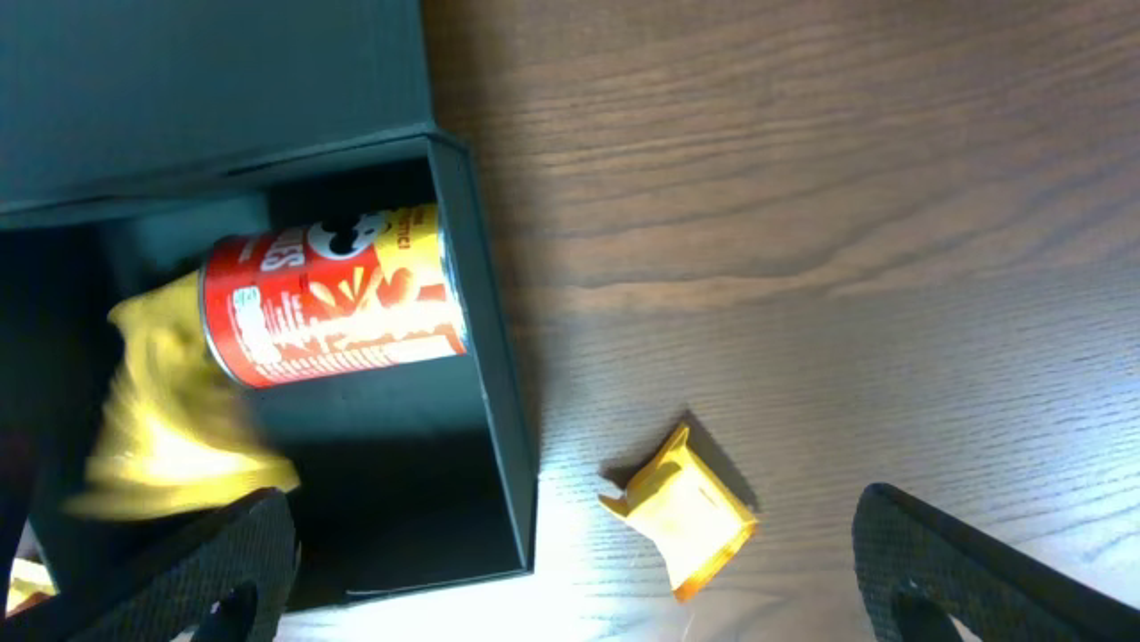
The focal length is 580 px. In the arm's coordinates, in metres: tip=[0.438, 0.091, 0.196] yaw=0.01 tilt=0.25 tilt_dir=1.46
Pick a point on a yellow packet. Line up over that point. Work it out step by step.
Yellow packet: at (679, 507)
Where the gripper would land: (555, 312)
Offset right in the image ≈ 0.063 m
Offset up in the image ≈ -0.097 m
Image right, in the arm's axes = (cos(yaw), sin(yaw)) = (cos(0.01), sin(0.01)) = (1.000, 0.010)
Image up, in the arm's axes = (-sin(yaw), cos(yaw)) = (-0.010, 1.000)
Move = offset right × image right + offset up × image up = 0.063 × (1.000, 0.010) + (-0.097) × (-0.010, 1.000) = (0.064, -0.096) m
Target = tip + move = (0.438, 0.091) + (0.064, -0.096) = (0.502, -0.005) m
Distance to move = √(0.064² + (-0.096)²) = 0.115 m
Lined up before moving (within 0.02 m)? 0.115 ≥ 0.02, so no
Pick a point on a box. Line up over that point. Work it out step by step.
Box: at (211, 118)
Where the gripper would land: (555, 312)
Offset right in the image ≈ -0.125 m
Offset up in the image ≈ 0.084 m
Image right, in the arm's axes = (cos(yaw), sin(yaw)) = (cos(0.01), sin(0.01)) = (1.000, 0.010)
Image up, in the arm's axes = (-sin(yaw), cos(yaw)) = (-0.010, 1.000)
Move = offset right × image right + offset up × image up = -0.125 × (1.000, 0.010) + 0.084 × (-0.010, 1.000) = (-0.126, 0.083) m
Target = tip + move = (0.438, 0.091) + (-0.126, 0.083) = (0.312, 0.174) m
Distance to move = √((-0.126)² + 0.083²) = 0.151 m
Lined up before moving (within 0.02 m)? 0.151 ≥ 0.02, so no
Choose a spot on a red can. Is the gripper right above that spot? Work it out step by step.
Red can: at (330, 302)
Where the gripper would land: (555, 312)
Offset right in the image ≈ -0.088 m
Offset up in the image ≈ 0.017 m
Image right, in the arm's axes = (cos(yaw), sin(yaw)) = (cos(0.01), sin(0.01)) = (1.000, 0.010)
Image up, in the arm's axes = (-sin(yaw), cos(yaw)) = (-0.010, 1.000)
Move = offset right × image right + offset up × image up = -0.088 × (1.000, 0.010) + 0.017 × (-0.010, 1.000) = (-0.088, 0.016) m
Target = tip + move = (0.438, 0.091) + (-0.088, 0.016) = (0.350, 0.107) m
Distance to move = √((-0.088)² + 0.016²) = 0.089 m
Lined up (within 0.02 m)? 0.089 ≥ 0.02, so no
